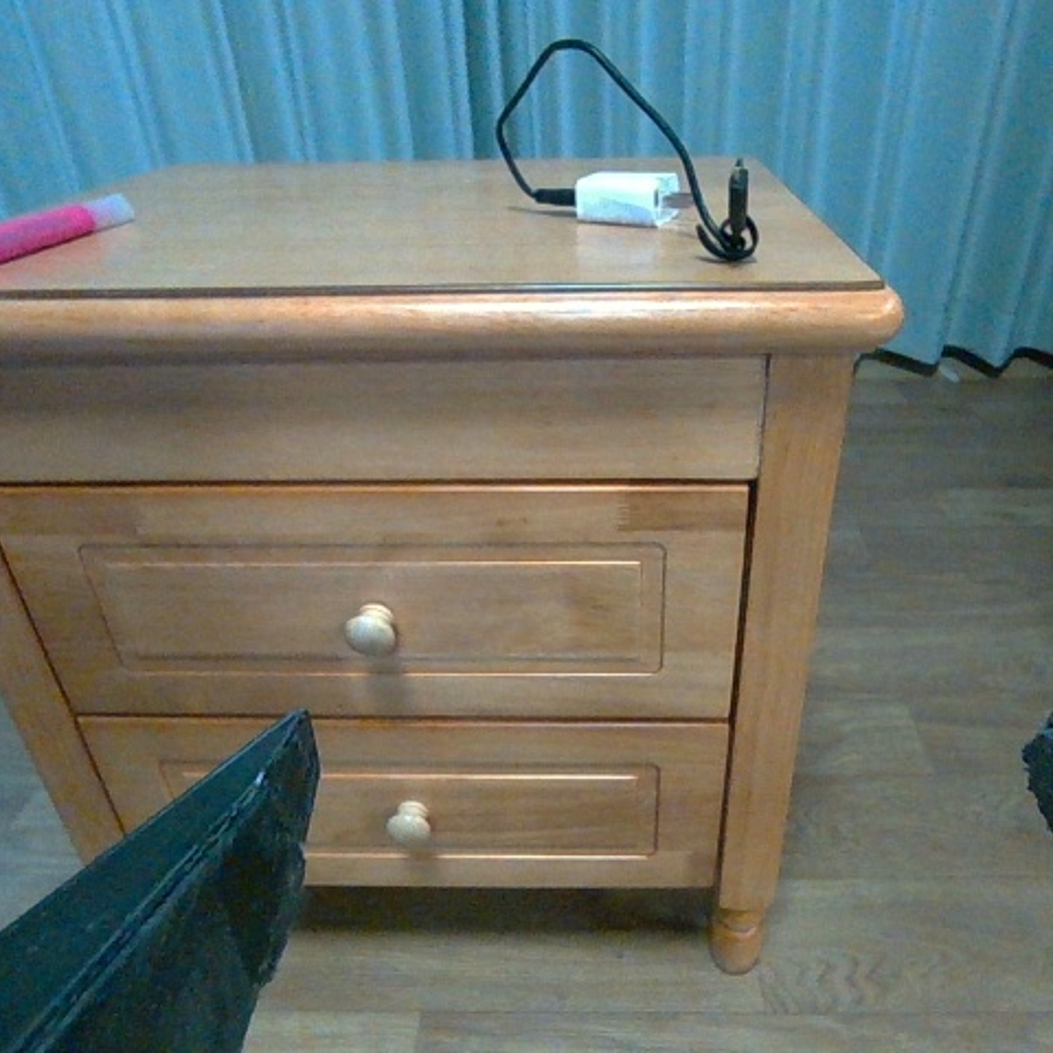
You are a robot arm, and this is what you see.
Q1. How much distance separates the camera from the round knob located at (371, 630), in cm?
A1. 42.8 centimetres, roughly.

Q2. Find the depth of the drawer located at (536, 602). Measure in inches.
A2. It's roughly 17.4 inches from the lens.

